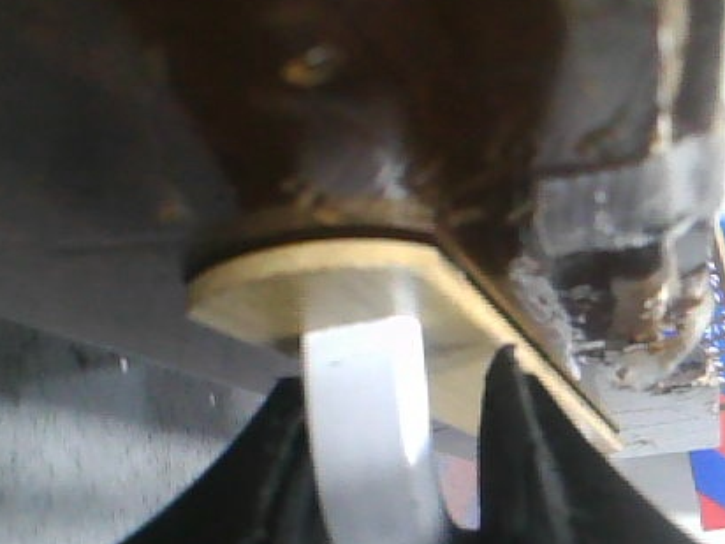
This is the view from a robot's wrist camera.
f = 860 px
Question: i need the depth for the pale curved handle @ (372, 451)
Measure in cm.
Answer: 10

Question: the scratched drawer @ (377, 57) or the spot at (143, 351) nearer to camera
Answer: scratched drawer @ (377, 57)

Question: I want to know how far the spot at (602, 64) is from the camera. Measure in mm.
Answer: 69

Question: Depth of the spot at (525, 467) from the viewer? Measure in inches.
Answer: 4

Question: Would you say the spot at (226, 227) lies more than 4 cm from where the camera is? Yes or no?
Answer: yes

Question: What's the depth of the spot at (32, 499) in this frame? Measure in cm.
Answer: 27

